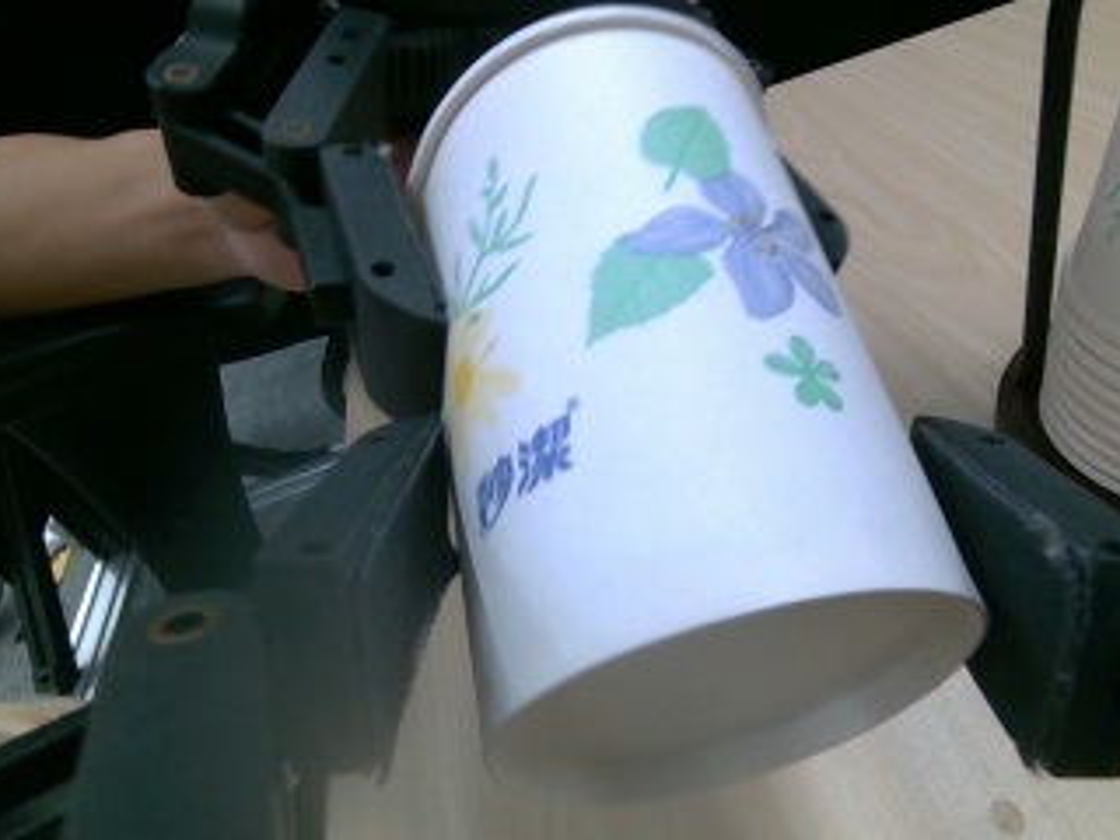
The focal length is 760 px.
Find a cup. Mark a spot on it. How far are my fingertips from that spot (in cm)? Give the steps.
Where the fingertips would meet: pixel (667, 463), depth ≈ 11.2 cm
Cup: pixel (673, 421), depth ≈ 6.2 cm
Forward = object depth − fingertip depth = 6.2 − 11.2 = -5.0 cm
Right of the fingertips ≈ -0.3 cm
Down from the fingertips ≈ -0.6 cm
Distance = √(forward² + right² + down²) = √((-5.0)² + (-0.3)² + (-0.6)²) = 5.0 cm
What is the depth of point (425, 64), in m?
0.147
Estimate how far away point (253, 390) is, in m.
1.571
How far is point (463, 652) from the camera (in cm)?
21.8
